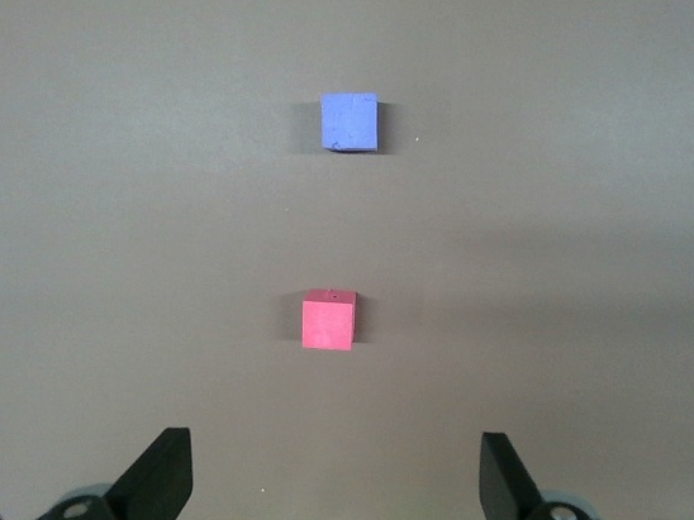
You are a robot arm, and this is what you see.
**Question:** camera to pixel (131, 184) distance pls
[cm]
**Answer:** 63.4cm from the camera.

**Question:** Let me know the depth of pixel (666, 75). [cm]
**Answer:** Approximately 56.8cm.

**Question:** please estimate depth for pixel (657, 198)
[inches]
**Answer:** It's 23.3in away.

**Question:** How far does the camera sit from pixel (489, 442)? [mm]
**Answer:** 145mm.

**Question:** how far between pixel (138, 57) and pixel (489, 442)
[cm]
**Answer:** Around 62.4cm.

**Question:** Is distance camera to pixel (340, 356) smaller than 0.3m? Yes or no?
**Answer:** no

